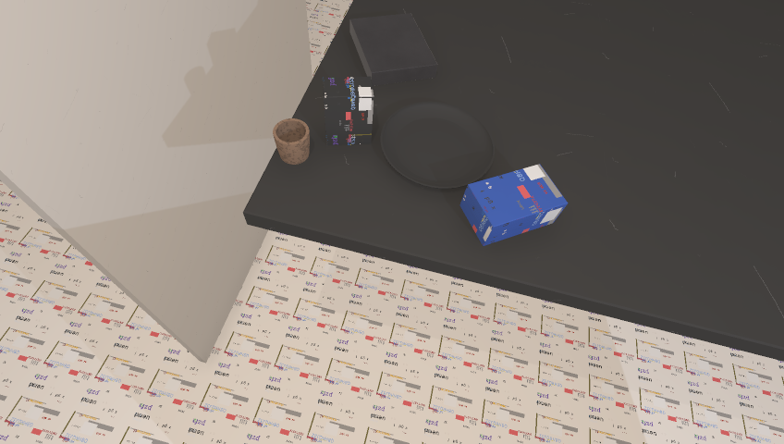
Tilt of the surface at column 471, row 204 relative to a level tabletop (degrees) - 90 degrees
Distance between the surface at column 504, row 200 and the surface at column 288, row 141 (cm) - 27.2 centimeters
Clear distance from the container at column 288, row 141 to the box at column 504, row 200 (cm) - 19.4 centimeters
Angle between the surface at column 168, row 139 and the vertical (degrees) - 0 degrees
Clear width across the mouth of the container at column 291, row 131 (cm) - 3.4 centimeters
